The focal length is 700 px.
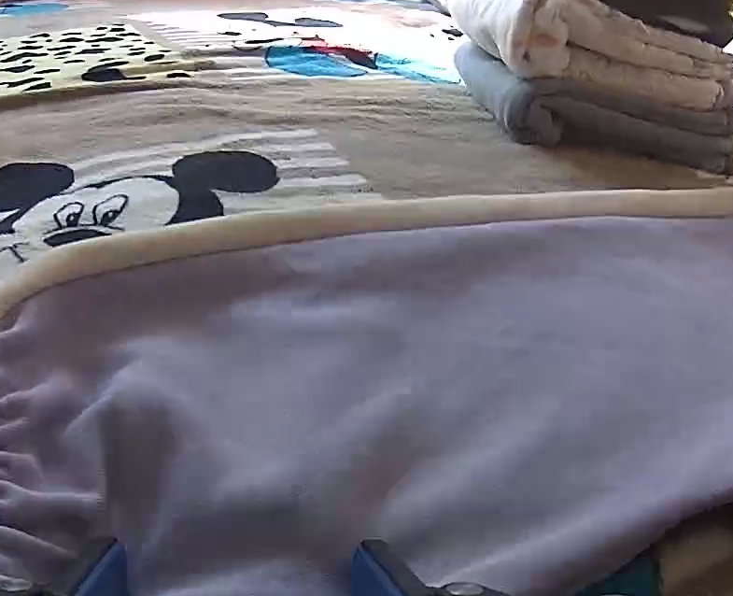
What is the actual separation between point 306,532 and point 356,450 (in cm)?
3.0

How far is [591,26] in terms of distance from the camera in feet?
1.479

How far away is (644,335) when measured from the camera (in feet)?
0.867

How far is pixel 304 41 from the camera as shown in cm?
69.7

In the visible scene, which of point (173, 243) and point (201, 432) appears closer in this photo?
point (201, 432)

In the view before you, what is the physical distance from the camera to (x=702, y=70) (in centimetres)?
49.1

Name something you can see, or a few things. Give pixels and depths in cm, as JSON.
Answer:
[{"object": "cartoon-mouse blanket", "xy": [137, 151], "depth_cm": 37.2}, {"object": "spotted cloth", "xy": [44, 68], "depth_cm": 54.7}]

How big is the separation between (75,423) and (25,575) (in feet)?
0.152

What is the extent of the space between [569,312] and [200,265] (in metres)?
0.141

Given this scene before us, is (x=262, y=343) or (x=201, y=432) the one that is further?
(x=262, y=343)

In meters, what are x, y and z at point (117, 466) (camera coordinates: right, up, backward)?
(-0.058, -0.039, -0.152)

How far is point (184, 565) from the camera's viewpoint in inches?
5.32

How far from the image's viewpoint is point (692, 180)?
0.489 metres

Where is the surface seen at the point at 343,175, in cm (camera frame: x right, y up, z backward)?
(-1.1, 6.5, -36.8)

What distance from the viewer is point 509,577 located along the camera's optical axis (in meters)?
0.146

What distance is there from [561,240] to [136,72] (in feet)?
1.269

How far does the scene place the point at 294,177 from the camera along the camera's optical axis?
0.354 meters

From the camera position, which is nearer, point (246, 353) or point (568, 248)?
point (246, 353)
